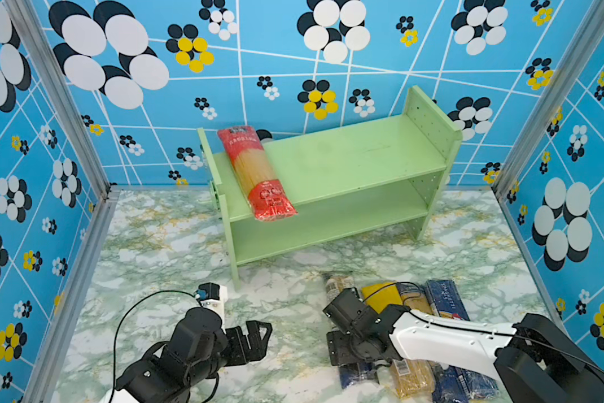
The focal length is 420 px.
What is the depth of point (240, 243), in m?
0.944
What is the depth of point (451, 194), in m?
1.220
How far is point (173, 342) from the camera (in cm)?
60.3
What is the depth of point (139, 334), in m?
0.941
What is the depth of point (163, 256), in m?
1.078
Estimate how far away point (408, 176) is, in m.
0.877
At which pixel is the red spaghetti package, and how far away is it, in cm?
(269, 199), 76.4 cm
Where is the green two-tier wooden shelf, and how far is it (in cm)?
(373, 176), 87.3 cm
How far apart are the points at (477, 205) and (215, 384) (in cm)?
89.1
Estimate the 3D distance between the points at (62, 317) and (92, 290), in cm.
10.2
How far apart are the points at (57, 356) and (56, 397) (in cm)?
10.2
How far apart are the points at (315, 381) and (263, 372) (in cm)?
11.2
